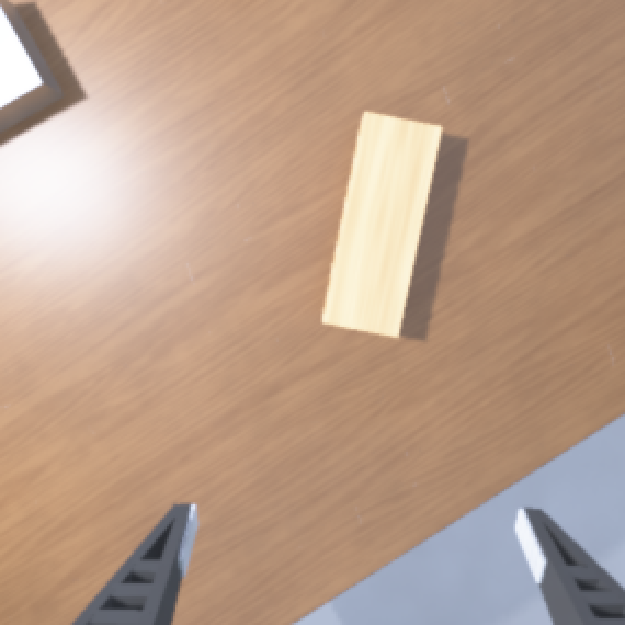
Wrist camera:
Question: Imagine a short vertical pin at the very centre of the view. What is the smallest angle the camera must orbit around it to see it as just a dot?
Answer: 7 deg

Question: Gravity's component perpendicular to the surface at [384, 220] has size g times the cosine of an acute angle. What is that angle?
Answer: 0 deg

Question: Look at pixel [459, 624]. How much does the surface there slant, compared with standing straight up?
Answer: 90 deg

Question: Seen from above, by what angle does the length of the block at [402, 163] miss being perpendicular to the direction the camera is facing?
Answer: 79 deg

